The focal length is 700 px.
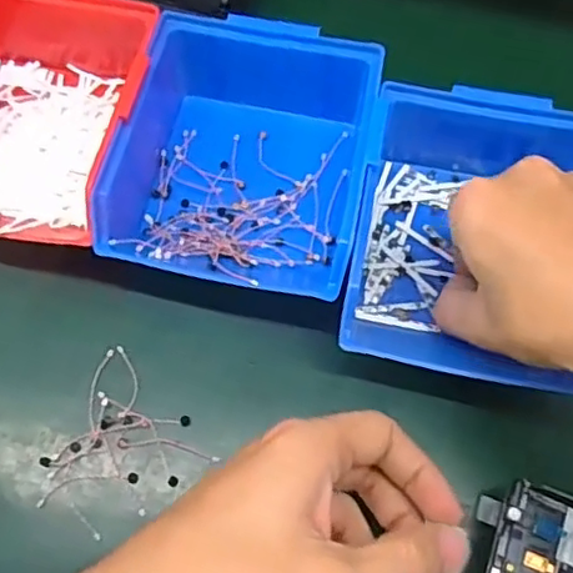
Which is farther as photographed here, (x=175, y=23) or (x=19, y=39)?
(x=19, y=39)

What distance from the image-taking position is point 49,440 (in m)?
0.339

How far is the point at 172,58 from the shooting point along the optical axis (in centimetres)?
36.8

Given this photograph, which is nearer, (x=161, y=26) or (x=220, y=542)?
(x=220, y=542)

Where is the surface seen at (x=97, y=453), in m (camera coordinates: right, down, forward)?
(-0.091, 0.080, 0.337)

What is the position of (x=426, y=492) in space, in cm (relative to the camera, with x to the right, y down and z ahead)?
(5.6, 8.2, 28.9)

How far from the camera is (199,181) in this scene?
0.392 m

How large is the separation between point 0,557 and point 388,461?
0.180 meters

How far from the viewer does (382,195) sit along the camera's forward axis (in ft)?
1.286

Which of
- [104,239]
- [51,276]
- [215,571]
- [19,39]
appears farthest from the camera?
[19,39]

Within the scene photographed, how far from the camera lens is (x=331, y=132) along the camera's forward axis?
1.320ft

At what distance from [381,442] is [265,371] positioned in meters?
0.089

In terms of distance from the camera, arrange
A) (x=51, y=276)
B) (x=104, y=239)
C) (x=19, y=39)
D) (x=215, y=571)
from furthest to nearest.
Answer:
1. (x=19, y=39)
2. (x=51, y=276)
3. (x=104, y=239)
4. (x=215, y=571)

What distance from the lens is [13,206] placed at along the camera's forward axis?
36.1 centimetres

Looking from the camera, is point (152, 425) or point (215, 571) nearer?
point (215, 571)

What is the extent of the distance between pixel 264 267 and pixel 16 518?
0.550 ft

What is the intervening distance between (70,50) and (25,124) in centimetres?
6.7

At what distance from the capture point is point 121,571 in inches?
9.13

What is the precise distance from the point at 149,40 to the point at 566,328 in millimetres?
241

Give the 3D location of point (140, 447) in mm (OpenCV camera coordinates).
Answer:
(-70, 77, 338)

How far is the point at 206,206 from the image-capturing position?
1.263 feet

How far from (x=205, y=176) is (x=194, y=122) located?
3.8 cm

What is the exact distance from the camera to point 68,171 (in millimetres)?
365
